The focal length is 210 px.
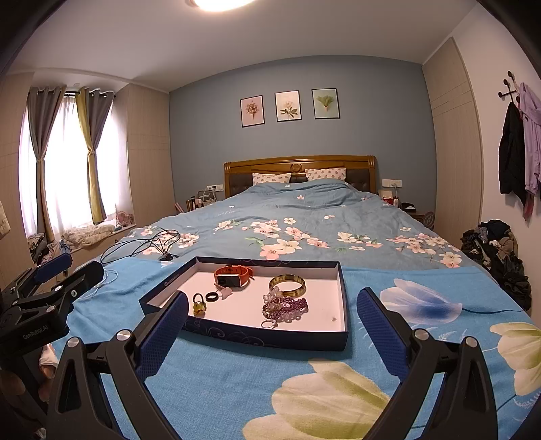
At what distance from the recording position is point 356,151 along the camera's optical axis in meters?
2.089

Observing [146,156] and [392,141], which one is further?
[146,156]

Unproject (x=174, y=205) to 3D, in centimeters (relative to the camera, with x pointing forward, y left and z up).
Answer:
(288.6, 146.1, 43.0)

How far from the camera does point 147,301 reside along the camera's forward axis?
279mm

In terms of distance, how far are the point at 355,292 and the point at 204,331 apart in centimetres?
23.7

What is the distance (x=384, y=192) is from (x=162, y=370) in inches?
98.65

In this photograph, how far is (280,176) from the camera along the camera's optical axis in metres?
2.193

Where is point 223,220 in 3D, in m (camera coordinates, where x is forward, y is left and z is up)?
(1.128, 0.265, 0.079)

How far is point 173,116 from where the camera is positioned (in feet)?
8.220

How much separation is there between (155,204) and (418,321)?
295.2 centimetres

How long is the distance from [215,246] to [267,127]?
2.051m

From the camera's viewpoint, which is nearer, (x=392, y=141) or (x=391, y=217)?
(x=391, y=217)

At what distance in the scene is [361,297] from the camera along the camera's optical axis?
10.5 cm

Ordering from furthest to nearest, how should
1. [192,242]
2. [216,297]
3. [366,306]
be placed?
[192,242], [216,297], [366,306]

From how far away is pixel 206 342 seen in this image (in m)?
0.232

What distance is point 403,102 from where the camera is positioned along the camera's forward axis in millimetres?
1721

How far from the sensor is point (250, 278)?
39.0cm
